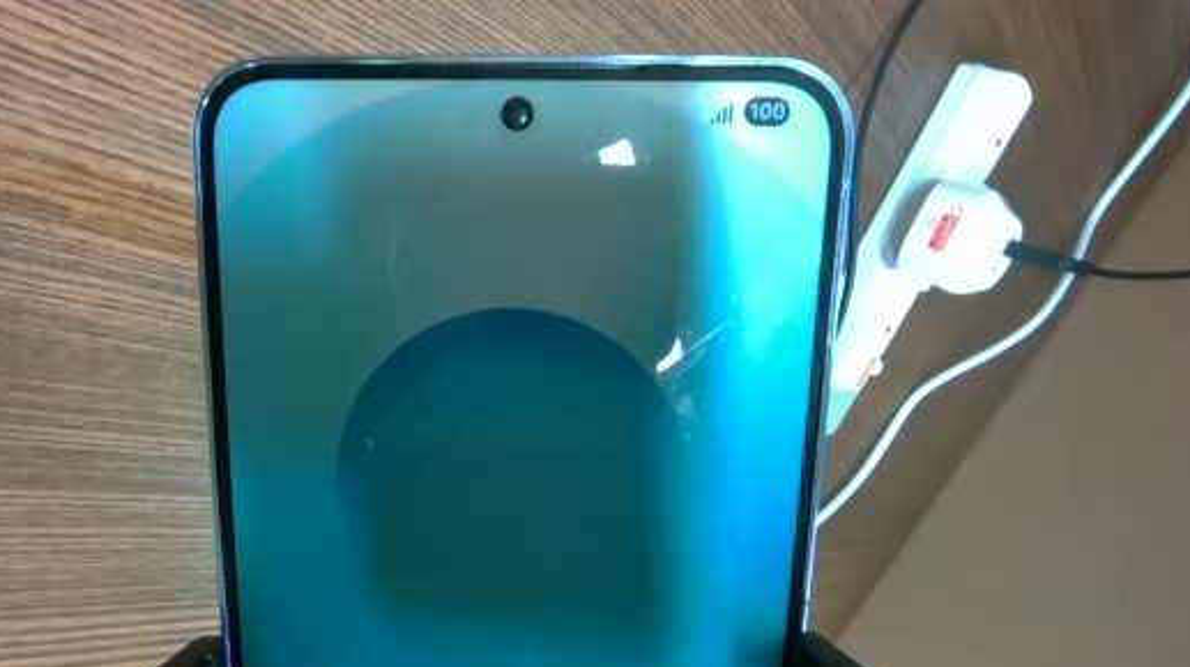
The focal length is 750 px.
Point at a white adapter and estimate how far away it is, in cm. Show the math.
Location: (983, 102)
Edge pixels: (872, 224), (984, 287)
Span in pixels = √((984 - 872)² + (287 - 224)²) = 129 px
Actual span ≈ 6.3 cm
Depth = focal length · actual span / span in pixels = 750 · 6.3 / 129 = 36.6 cm
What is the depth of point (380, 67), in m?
0.076
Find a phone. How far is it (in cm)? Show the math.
Location: (523, 240)
Edge pixels: (212, 443), (820, 443)
Span in pixels = 820 - 212 = 608 px
Actual span ≈ 6.9 cm
Depth = focal length · actual span / span in pixels = 750 · 6.9 / 608 = 8.5 cm
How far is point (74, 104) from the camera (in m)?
0.165
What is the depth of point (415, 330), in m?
0.082
